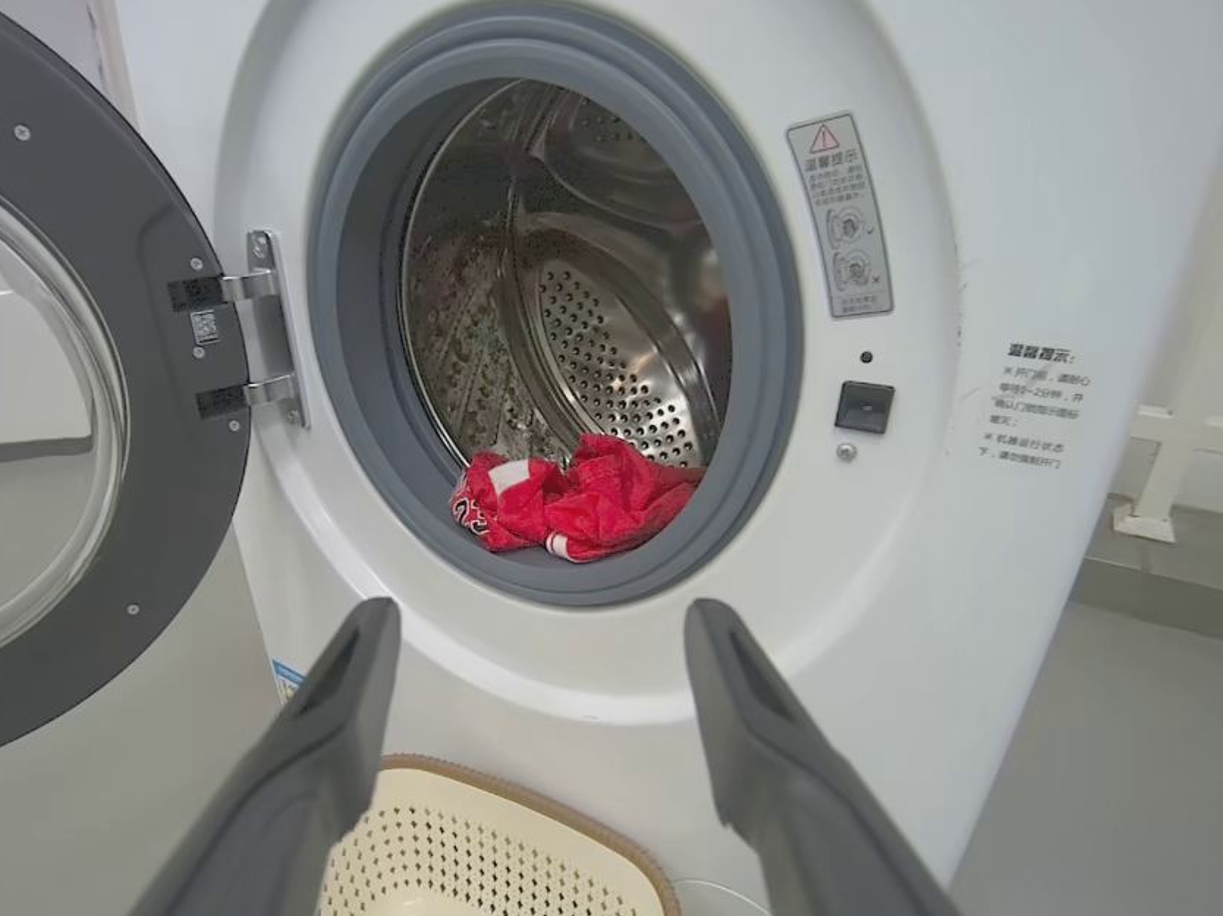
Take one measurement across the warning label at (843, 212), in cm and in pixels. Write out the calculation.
True size ≈ 8.0 cm
Endpoints: (820, 120), (868, 313)
Size in the image = sqrt((868 - 820)^2 + (313 - 120)^2) = 199 px
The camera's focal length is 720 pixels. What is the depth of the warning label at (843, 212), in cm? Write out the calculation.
Depth = focal length * true size / size in the image = 720 * 8.0 / 199 = 28.9 cm
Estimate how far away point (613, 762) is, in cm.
49.3
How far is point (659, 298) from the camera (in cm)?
72.9
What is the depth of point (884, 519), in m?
0.337
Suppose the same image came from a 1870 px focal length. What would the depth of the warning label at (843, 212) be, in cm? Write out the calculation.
Depth = focal length * true size / size in the image = 1870 * 8.0 / 199 = 75.2 cm
